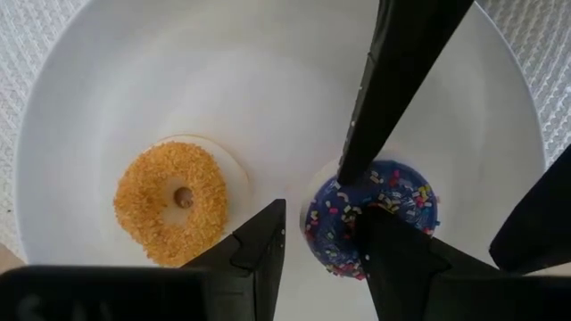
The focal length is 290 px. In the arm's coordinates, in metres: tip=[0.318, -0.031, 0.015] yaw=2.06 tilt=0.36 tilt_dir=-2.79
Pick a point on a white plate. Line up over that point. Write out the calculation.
White plate: at (106, 72)
Going straight down, the gripper lands at: (314, 214)
Gap right in the picture: about -0.080 m
Gap up in the picture: about 0.055 m
Picture right, in the arm's axes = (cos(yaw), sin(yaw)) = (cos(2.06), sin(2.06)) = (-0.470, 0.883)
Picture up, in the arm's axes = (-sin(yaw), cos(yaw)) = (-0.883, -0.470)
Move = gap right * picture right + gap up * picture up = -0.080 * (-0.470, 0.883) + 0.055 * (-0.883, -0.470) = (-0.011, -0.096) m
Goal = tip + move = (0.318, -0.031) + (-0.011, -0.096) = (0.307, -0.127) m
Length of the move = sqrt((-0.011)^2 + (-0.096)^2) = 0.097 m
Already lined up (within 0.02 m)? 0.097 >= 0.02, so no
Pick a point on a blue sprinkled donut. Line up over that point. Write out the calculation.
Blue sprinkled donut: at (392, 193)
Going straight down, the gripper lands at: (314, 214)
Gap right in the picture: about 0.022 m
Gap up in the picture: about 0.010 m
Picture right, in the arm's axes = (cos(yaw), sin(yaw)) = (cos(2.06), sin(2.06)) = (-0.470, 0.883)
Picture up, in the arm's axes = (-sin(yaw), cos(yaw)) = (-0.883, -0.470)
Move = gap right * picture right + gap up * picture up = 0.022 * (-0.470, 0.883) + 0.010 * (-0.883, -0.470) = (-0.019, 0.015) m
Goal = tip + move = (0.318, -0.031) + (-0.019, 0.015) = (0.299, -0.016) m
Length of the move = sqrt((-0.019)^2 + 0.015^2) = 0.024 m
Already lined up (within 0.02 m)? 0.024 >= 0.02, so no
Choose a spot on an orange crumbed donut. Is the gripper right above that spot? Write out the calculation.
Orange crumbed donut: at (171, 201)
Going straight down, the gripper lands at: (314, 214)
Gap right in the picture: about -0.050 m
Gap up in the picture: about 0.006 m
Picture right, in the arm's axes = (cos(yaw), sin(yaw)) = (cos(2.06), sin(2.06)) = (-0.470, 0.883)
Picture up, in the arm's axes = (-sin(yaw), cos(yaw)) = (-0.883, -0.470)
Move = gap right * picture right + gap up * picture up = -0.050 * (-0.470, 0.883) + 0.006 * (-0.883, -0.470) = (0.018, -0.047) m
Goal = tip + move = (0.318, -0.031) + (0.018, -0.047) = (0.336, -0.078) m
Length of the move = sqrt(0.018^2 + (-0.047)^2) = 0.050 m
Lined up (within 0.02 m)? 0.050 >= 0.02, so no
